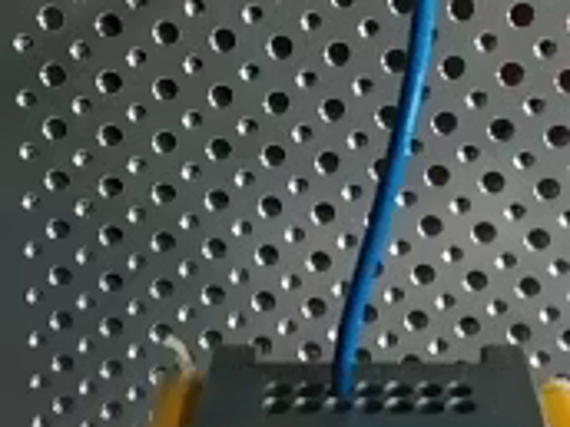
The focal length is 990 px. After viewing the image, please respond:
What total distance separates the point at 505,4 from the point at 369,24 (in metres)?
0.047

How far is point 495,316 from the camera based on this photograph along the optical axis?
37.8 cm

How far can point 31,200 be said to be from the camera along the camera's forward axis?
38.8cm

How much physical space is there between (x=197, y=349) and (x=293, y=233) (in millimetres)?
65

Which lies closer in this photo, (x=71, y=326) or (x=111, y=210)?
(x=111, y=210)

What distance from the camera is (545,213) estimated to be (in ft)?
1.175

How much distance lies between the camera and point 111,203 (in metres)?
0.381

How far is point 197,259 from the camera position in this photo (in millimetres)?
386

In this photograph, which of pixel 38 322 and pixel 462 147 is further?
pixel 38 322

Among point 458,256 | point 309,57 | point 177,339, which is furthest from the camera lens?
point 177,339

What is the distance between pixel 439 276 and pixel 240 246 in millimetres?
77

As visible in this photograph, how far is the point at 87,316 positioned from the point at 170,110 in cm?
9.4

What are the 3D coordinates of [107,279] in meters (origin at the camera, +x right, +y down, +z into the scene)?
(-0.070, 0.026, 0.397)

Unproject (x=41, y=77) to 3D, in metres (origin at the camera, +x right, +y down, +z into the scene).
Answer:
(-0.086, -0.048, 0.367)

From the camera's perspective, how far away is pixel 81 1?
1.161ft

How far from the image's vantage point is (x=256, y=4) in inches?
13.60

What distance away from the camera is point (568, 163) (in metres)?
0.350
